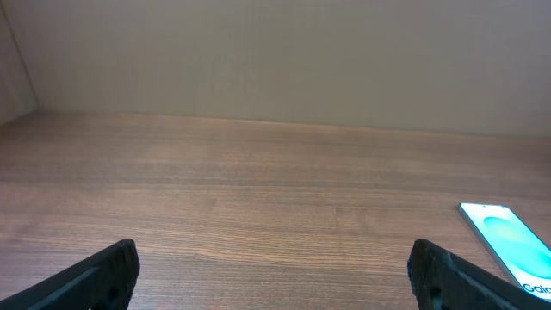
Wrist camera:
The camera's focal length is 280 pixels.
Query: How far away is the phone from the hand's fingertips?
Result: 37.1 cm, roughly.
